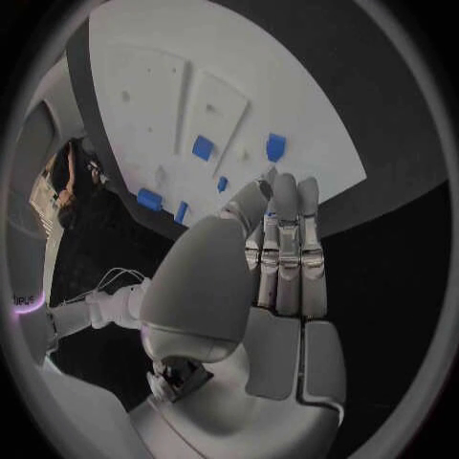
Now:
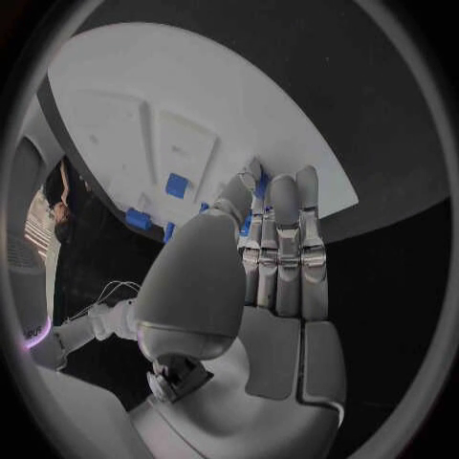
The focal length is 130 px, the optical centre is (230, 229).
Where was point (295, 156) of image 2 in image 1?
[315, 126]
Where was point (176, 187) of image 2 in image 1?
[203, 148]
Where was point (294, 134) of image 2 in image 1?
[314, 105]
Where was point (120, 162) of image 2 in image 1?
[147, 123]
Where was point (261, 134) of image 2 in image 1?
[287, 103]
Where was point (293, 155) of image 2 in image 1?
[312, 125]
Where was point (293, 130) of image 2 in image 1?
[313, 102]
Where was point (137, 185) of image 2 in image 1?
[157, 155]
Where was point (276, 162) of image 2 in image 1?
[298, 131]
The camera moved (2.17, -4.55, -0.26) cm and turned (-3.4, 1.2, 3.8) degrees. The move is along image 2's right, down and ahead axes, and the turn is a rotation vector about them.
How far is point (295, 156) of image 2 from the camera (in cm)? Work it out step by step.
Match in image 1: (315, 126)
Lens distortion: too large to triangulate
Estimated depth ≈ 10.2 cm
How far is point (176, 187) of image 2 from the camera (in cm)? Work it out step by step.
Match in image 1: (203, 148)
Lens distortion: too large to triangulate
Estimated depth ≈ 13.9 cm
